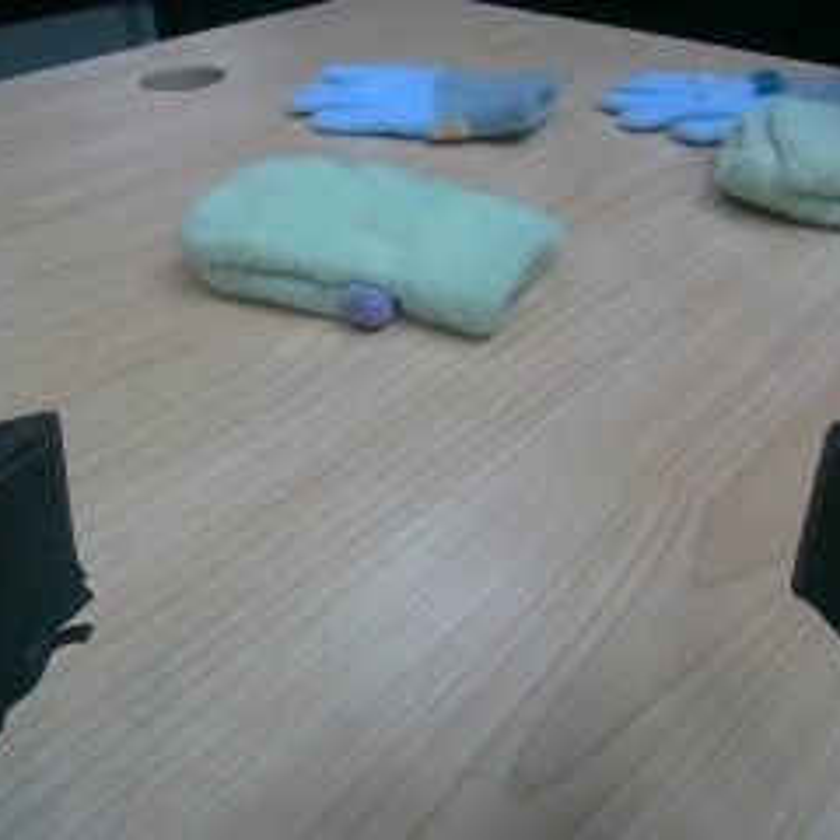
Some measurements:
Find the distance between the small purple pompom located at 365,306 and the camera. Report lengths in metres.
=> The depth is 0.225 m.
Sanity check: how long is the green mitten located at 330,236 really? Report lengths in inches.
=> Best guess, 4.2 in.
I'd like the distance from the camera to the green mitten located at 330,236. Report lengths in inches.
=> I'd estimate 9.3 in.
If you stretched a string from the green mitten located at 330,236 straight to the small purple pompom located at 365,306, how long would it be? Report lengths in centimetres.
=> ~2.8 cm
